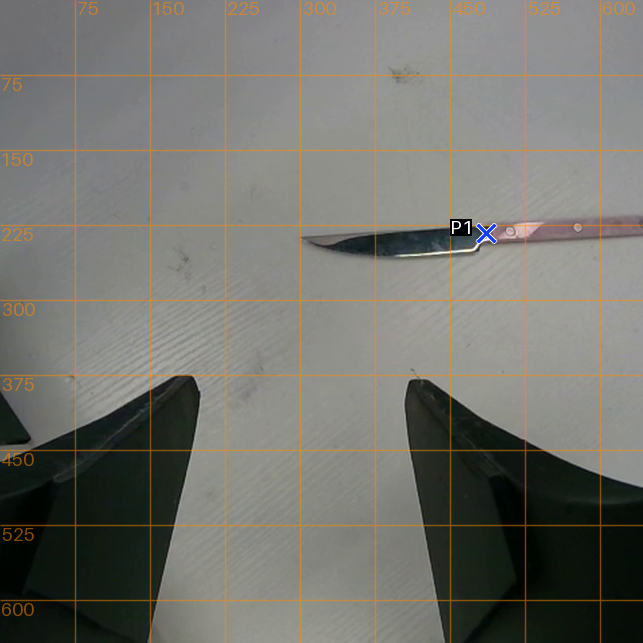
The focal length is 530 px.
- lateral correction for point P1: Right by 4.4 inches.
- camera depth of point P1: 13.3 inches.
